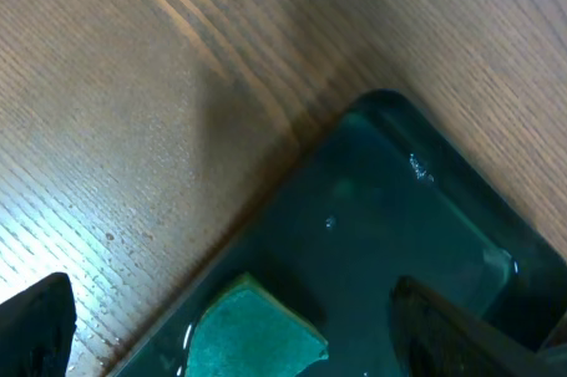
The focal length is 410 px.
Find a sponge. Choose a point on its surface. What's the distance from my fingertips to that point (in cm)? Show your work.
Where the fingertips would meet: pixel (227, 296), depth ~ 9.5 cm
Sponge: pixel (256, 340), depth ~ 22.6 cm
Forward = object depth - fingertip depth = 22.6 - 9.5 = 13.1 cm
Right of the fingertips ~ 1.4 cm
Down from the fingertips ~ 7.1 cm
Distance = sqrt(forward**2 + right**2 + down**2) = sqrt(13.1**2 + 1.4**2 + 7.1**2) = 15.0 cm
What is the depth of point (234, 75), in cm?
25.7
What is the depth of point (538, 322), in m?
0.252
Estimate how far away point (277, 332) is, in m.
0.227
